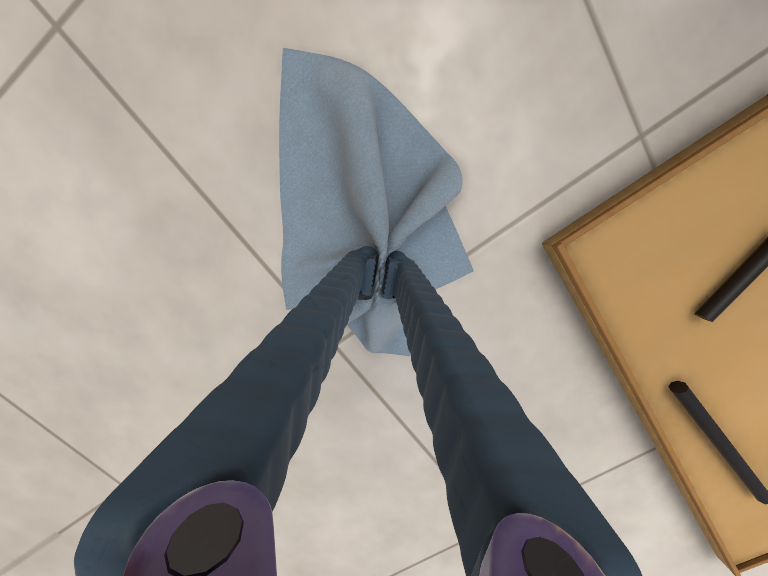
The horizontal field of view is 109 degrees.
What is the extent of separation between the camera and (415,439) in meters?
0.437

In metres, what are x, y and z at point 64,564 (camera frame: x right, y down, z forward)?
(-0.599, 0.518, 0.516)

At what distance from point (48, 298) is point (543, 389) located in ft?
2.292

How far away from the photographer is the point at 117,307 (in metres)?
0.370

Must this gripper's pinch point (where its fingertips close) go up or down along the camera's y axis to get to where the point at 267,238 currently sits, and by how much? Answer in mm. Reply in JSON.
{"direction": "up", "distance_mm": 44}

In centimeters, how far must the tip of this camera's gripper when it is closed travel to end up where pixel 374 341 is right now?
10.0

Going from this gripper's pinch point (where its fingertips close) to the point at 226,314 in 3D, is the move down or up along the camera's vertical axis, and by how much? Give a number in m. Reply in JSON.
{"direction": "down", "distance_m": 0.054}

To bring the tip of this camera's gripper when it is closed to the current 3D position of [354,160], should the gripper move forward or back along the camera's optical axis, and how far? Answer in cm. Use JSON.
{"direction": "back", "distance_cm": 2.3}

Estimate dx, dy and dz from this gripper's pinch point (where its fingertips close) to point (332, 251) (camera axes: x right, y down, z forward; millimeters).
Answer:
(-59, -27, 39)

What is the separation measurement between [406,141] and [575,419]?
1.554 feet

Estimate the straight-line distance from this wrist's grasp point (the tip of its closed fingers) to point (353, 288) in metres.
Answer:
0.107

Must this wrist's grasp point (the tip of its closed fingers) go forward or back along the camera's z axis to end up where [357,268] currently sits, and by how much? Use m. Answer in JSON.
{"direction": "back", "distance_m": 0.068}

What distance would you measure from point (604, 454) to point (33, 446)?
35.98 inches

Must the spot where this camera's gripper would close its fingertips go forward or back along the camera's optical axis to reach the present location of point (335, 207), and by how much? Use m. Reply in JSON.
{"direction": "forward", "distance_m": 0.028}

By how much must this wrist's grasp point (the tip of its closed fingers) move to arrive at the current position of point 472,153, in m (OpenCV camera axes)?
(0.107, -0.137, 0.016)

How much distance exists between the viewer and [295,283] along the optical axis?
0.361 meters

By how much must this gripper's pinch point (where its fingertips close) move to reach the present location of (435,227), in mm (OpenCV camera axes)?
(68, -57, 39)

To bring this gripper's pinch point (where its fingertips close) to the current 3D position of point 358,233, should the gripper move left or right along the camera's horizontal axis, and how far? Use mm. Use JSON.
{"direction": "left", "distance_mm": 26}

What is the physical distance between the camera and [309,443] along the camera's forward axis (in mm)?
438

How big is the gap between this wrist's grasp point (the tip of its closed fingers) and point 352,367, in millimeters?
169
